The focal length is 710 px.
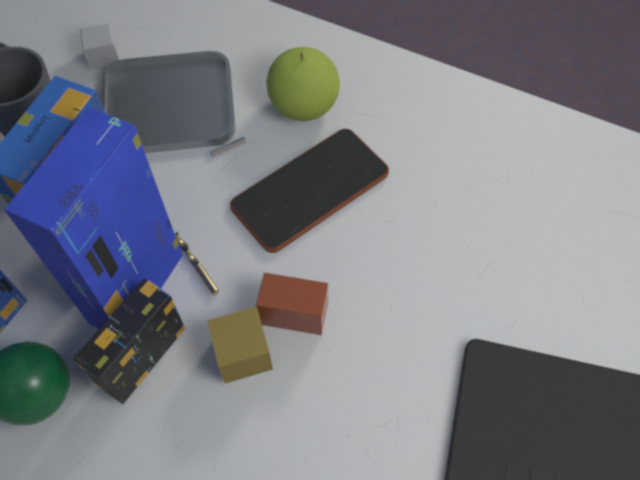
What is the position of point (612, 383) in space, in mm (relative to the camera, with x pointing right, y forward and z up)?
(243, 593, -119)

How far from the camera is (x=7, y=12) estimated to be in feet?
2.712

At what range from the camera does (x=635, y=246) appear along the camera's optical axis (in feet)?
2.198

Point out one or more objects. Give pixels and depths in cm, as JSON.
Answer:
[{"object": "tray", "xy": [172, 99], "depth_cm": 75.7}, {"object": "box", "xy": [97, 216], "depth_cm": 50.0}]

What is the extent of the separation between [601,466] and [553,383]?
0.072 metres

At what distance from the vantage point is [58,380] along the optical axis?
0.562 meters

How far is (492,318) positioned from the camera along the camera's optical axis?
635mm

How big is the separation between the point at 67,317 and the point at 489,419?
1.233 feet

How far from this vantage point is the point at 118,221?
53.0 cm

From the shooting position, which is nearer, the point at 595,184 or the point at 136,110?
the point at 595,184

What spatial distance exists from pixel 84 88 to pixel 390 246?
302mm

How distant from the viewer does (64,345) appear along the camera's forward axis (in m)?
0.626

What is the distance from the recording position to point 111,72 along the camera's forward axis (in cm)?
77.5

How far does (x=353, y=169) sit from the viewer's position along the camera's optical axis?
27.76 inches

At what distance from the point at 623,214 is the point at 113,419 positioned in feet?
1.653

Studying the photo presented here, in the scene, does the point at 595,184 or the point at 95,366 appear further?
the point at 595,184

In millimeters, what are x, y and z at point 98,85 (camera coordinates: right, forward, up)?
(-239, 771, 167)

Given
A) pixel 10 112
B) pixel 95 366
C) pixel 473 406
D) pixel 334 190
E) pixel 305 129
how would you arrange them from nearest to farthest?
pixel 95 366 → pixel 473 406 → pixel 10 112 → pixel 334 190 → pixel 305 129
